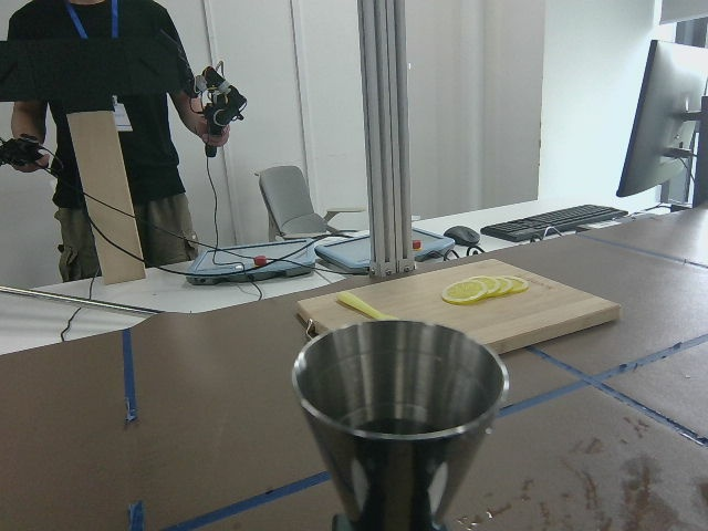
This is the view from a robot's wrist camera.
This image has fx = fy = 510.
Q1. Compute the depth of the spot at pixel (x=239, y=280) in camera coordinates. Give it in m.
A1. 1.163 meters

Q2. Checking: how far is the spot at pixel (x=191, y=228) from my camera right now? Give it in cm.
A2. 171.0 centimeters

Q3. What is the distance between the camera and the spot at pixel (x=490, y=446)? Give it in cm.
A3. 40.5 centimeters

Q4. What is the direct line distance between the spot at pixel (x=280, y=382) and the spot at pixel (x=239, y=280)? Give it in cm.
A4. 67.0 centimeters

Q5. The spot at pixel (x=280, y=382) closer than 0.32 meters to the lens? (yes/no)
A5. no

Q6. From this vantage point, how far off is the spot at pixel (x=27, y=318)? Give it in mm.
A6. 1043 millimeters

